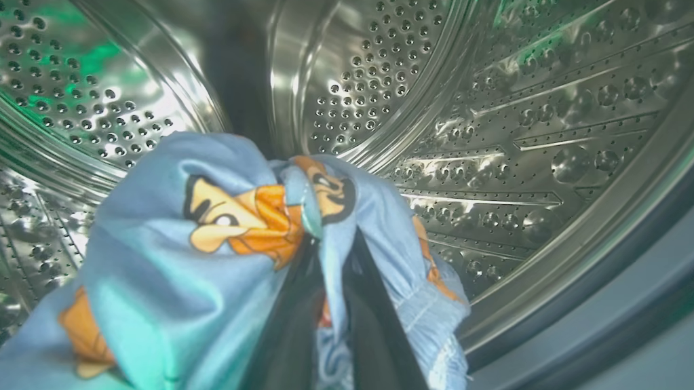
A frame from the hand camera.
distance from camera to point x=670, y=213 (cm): 10.8
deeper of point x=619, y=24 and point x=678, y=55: point x=619, y=24
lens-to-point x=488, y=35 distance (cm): 29.6
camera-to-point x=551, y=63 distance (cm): 24.6
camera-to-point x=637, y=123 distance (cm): 18.9
